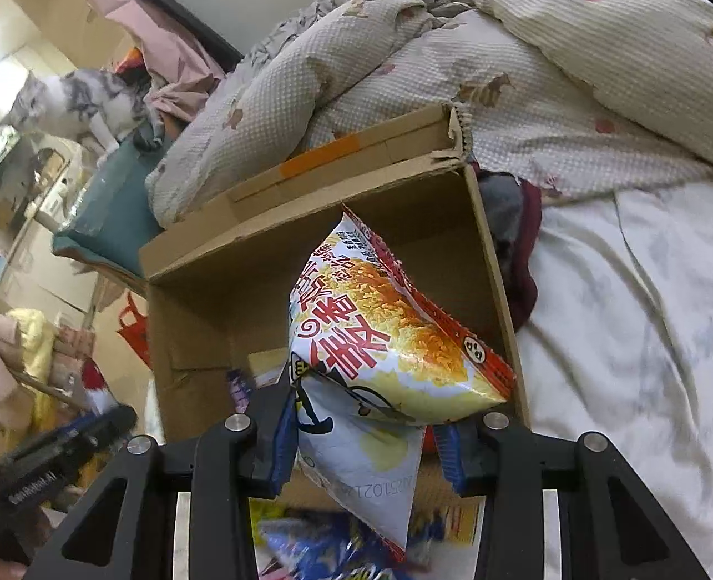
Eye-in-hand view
[INFO] far object the surface at (532, 160) vs the surface at (528, 234): The surface at (532, 160)
[INFO] the surface at (466, 317) ↔ the surface at (128, 220) distance: 63.0cm
[INFO] depth to the surface at (585, 92): 26.3cm
[INFO] the surface at (500, 175) range from camera: 27.1cm
[INFO] est. distance the surface at (500, 175) to the surface at (585, 92): 16.6cm
[INFO] the surface at (532, 160) to the surface at (528, 234) dist: 12.9cm
